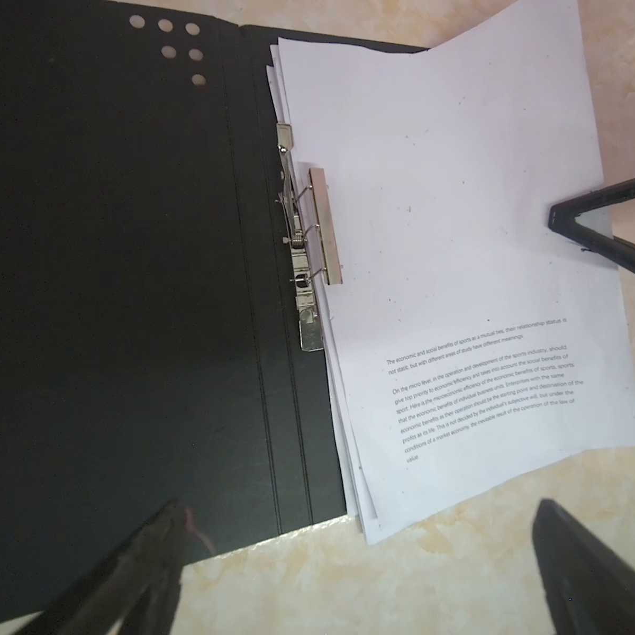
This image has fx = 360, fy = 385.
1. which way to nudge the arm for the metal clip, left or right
left
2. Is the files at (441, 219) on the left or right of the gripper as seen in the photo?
right
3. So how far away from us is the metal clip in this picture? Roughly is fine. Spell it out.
twenty-two centimetres
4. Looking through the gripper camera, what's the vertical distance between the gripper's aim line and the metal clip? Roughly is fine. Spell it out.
up by four centimetres
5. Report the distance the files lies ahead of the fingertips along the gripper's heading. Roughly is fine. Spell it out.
twenty-one centimetres
